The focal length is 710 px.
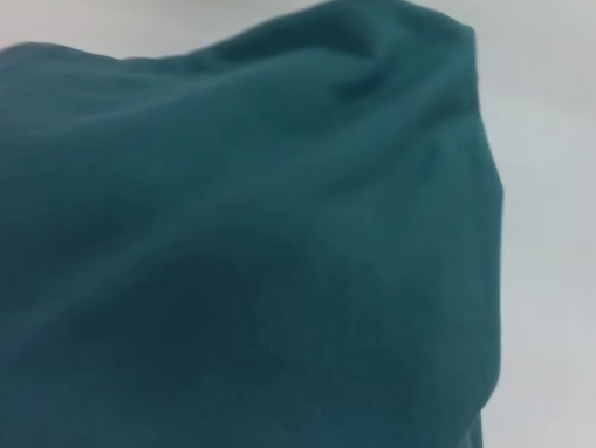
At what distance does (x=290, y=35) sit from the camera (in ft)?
1.033

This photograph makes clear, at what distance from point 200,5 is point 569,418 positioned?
11.20 inches

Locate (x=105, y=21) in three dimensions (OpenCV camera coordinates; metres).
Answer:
(-0.104, -0.110, 0.385)

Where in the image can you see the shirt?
[204,286]

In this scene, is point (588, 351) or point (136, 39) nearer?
point (588, 351)

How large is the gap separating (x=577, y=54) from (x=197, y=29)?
0.222 meters

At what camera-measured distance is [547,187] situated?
355 mm

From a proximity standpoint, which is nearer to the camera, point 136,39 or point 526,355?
point 526,355

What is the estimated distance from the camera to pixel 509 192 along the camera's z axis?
34.8cm

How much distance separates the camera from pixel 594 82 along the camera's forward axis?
16.29 inches

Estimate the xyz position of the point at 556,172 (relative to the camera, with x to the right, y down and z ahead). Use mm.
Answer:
(128, -25, 362)

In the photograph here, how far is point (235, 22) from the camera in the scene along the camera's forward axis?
1.315 ft

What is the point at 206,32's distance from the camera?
0.392m

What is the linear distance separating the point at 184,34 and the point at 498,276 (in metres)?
0.208

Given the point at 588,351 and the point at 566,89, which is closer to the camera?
the point at 588,351

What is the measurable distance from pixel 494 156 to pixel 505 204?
0.031 metres

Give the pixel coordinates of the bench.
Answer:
(579, 76)

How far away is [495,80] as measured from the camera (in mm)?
402

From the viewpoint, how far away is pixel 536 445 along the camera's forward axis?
10.60 inches
